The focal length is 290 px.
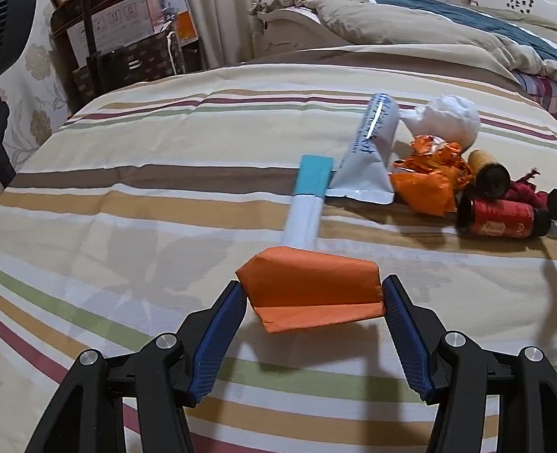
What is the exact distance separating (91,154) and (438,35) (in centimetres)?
60.2

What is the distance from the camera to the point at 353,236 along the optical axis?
0.162 metres

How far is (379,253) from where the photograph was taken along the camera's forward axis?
0.153 m

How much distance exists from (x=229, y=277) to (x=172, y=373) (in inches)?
3.42

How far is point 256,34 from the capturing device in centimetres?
145.7

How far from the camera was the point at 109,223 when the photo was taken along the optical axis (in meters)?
0.193

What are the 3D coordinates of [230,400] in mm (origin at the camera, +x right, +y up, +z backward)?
(-24, -79, -111)

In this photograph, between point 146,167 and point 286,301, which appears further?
point 146,167

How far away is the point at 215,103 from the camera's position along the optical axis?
0.303 m

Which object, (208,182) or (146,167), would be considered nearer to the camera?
(208,182)

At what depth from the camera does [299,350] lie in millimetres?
124

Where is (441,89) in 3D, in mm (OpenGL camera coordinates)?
(204, 174, -288)

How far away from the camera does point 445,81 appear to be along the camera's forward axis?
30.4 cm

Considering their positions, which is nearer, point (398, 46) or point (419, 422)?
point (419, 422)

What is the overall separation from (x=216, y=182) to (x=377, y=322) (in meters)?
0.147

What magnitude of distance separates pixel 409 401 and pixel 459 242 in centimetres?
10.0

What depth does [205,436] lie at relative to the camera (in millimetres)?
100

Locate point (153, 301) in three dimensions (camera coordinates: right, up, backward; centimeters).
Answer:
(-7.2, -4.3, -14.9)

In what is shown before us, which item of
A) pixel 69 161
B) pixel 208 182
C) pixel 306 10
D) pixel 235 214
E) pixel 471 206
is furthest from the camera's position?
pixel 306 10

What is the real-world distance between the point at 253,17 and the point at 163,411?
183.6 centimetres

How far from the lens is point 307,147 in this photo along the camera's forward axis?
22.6 cm

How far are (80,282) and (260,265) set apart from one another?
0.142 meters

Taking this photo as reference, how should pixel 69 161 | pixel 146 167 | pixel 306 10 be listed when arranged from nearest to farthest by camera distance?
pixel 146 167, pixel 69 161, pixel 306 10
